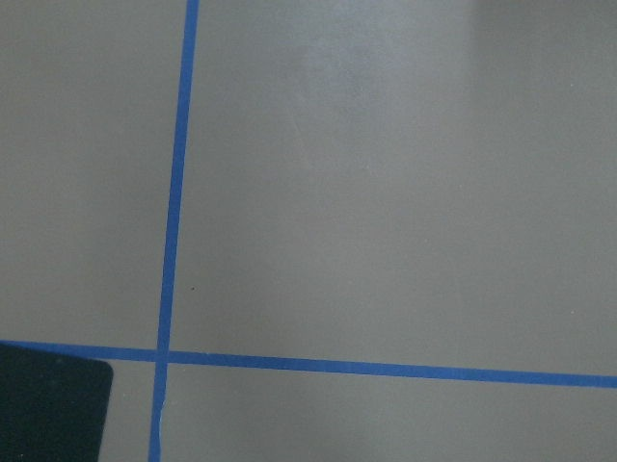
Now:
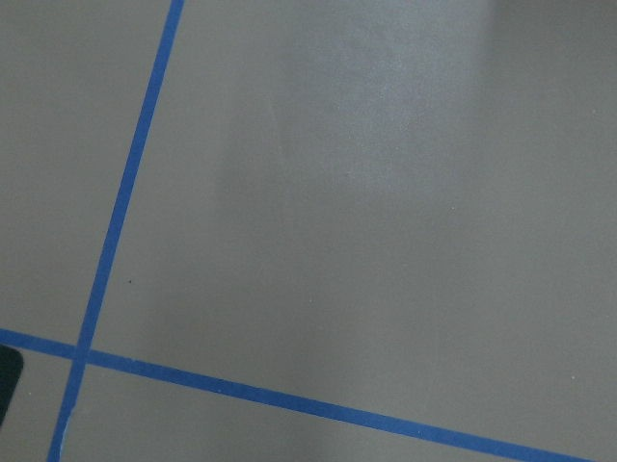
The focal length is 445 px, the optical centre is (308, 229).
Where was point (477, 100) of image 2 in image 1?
[469, 88]
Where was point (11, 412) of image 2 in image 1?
[110, 413]
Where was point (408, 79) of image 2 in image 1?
[407, 77]
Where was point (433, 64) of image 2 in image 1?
[427, 61]
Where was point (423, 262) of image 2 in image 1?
[440, 236]
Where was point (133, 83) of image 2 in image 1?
[162, 112]
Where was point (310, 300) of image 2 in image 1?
[350, 282]
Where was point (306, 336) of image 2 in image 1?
[350, 312]
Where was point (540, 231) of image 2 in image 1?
[534, 196]
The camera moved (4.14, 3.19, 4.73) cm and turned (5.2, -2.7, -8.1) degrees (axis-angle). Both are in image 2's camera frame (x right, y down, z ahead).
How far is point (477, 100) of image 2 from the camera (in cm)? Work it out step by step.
Match in image 1: (469, 88)
Lens distortion: small
With the camera's turn undone = (469, 88) rotated by (-5.2, 2.7, 8.1) degrees = (505, 154)
Disparity in y = 154 − 100 = 54 px
Pixels from centre = 154 − 229 = -75 px
Depth = (focal length × move down − pixels from centre × move ahead) ÷ disparity = (445 × 3.19 − (-75) × 4.73) ÷ 54 = (1419.55 − (-354.75)) ÷ 54 = 1774.3 ÷ 54 = 32.9 cm
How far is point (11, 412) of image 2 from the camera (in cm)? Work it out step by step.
Match in image 1: (110, 413)
Lens distortion: small
With the camera's turn undone = (110, 413) rotated by (-5.2, 2.7, 8.1) degrees = (100, 428)
Disparity in x = 100 − 11 = 89 px
Pixels from centre = 100 − 308 = -208 px
Depth = (focal length × move right − pixels from centre × move ahead) ÷ disparity = (445 × 4.14 − (-208) × 4.73) ÷ 89 = (1842.3 − (-983.84)) ÷ 89 = 2826.14 ÷ 89 = 31.8 cm
